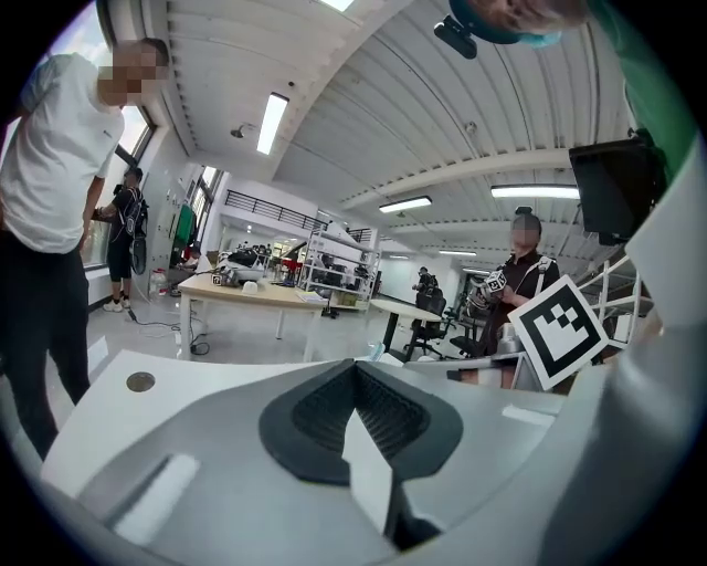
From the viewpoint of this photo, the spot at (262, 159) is 257.6 cm away.
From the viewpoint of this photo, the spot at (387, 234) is 464.9 cm away.
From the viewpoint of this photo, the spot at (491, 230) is 294.3 cm away.
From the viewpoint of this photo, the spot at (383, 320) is 438.6 cm away.
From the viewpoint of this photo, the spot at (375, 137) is 175.4 cm away.
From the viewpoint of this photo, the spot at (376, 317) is 449.2 cm away.
